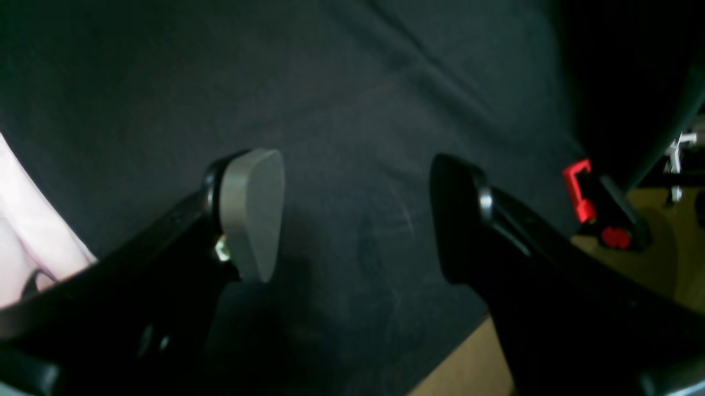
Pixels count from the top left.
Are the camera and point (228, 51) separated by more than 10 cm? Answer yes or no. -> Yes.
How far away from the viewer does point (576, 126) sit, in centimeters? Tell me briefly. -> The distance between the lens and point (576, 126) is 30.4 cm.
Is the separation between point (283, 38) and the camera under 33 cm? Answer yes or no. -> Yes.
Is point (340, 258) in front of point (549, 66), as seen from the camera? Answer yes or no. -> Yes.
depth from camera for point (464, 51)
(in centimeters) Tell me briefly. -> The distance from the camera to point (464, 51) is 25.2 cm.
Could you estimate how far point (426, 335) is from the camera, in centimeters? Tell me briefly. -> The z-distance from the camera to point (426, 335) is 23.5 cm.
